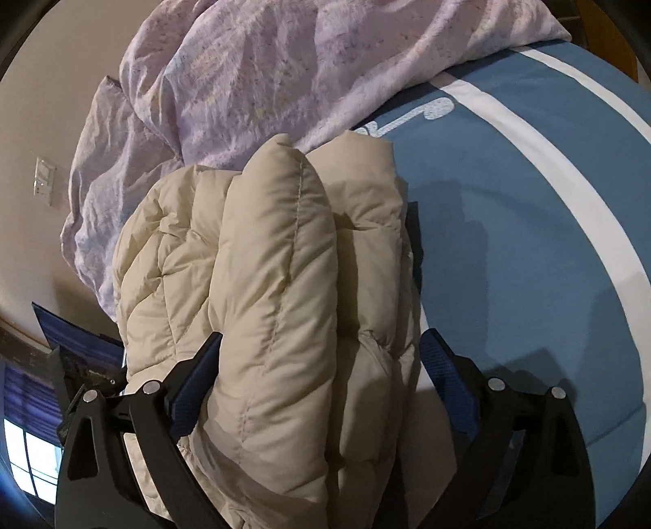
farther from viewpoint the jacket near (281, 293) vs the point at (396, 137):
The point at (396, 137)
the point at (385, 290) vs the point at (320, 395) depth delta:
2.6 cm
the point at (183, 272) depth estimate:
12.3 cm
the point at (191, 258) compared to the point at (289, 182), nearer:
The point at (289, 182)
